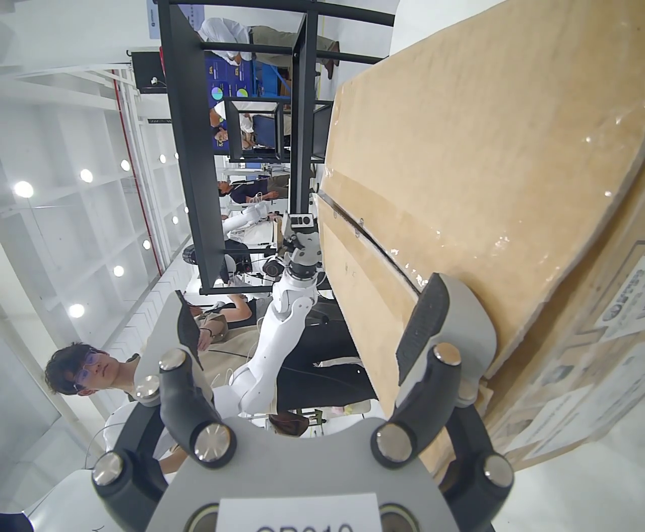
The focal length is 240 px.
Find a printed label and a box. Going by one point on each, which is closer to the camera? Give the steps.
Printed label: pixel (339, 512), depth ≈ 4.7 cm
Box: pixel (518, 115), depth ≈ 7.0 cm
Depths: 4.7 < 7.0
Closer to the camera: printed label
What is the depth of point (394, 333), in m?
0.15
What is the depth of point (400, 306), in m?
0.15
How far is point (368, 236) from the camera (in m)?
0.19
